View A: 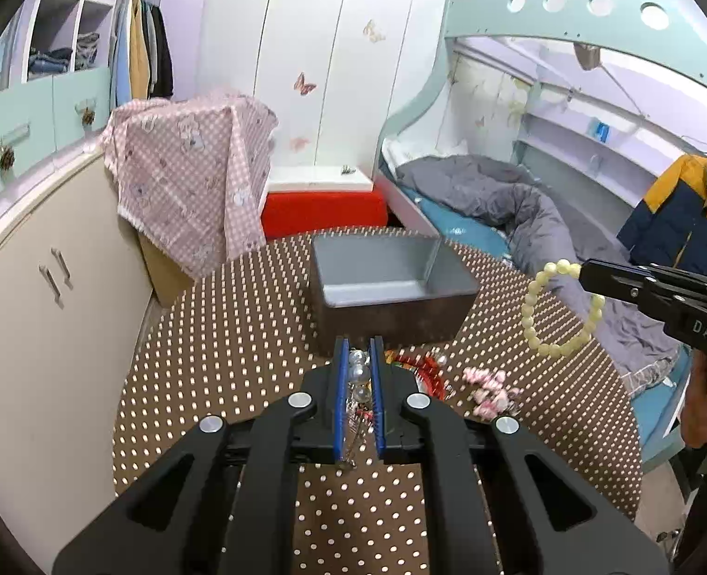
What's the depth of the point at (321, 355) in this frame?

0.251 m

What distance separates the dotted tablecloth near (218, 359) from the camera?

0.228 m

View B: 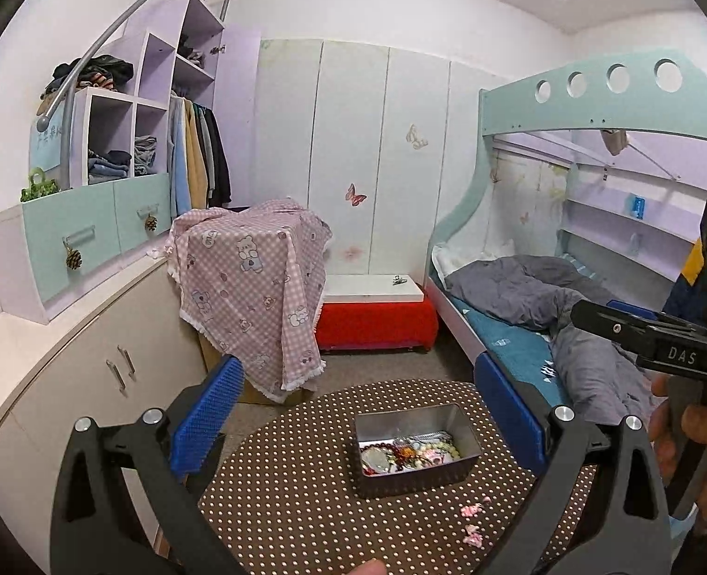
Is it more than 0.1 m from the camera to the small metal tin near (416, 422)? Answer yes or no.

yes

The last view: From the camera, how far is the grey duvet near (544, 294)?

1.088 m

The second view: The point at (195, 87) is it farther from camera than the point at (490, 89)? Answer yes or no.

no

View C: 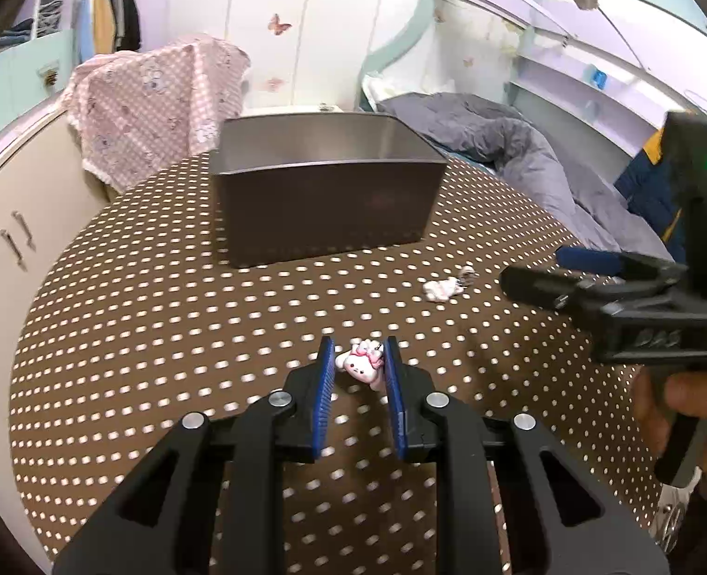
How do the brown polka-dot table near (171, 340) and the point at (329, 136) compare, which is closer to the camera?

the brown polka-dot table near (171, 340)

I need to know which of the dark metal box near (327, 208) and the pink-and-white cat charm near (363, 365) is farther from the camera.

the dark metal box

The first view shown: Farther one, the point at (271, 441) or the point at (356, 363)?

the point at (356, 363)

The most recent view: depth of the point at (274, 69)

1.167 m

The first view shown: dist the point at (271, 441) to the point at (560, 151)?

2.189 m

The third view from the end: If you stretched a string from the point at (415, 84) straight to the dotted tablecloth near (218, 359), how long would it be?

1.800 m

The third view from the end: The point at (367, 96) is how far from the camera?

1.398 m

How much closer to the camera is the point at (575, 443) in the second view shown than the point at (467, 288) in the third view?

0.137 m

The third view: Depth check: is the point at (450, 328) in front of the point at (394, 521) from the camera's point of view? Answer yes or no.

no

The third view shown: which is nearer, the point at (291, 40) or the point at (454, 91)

the point at (291, 40)

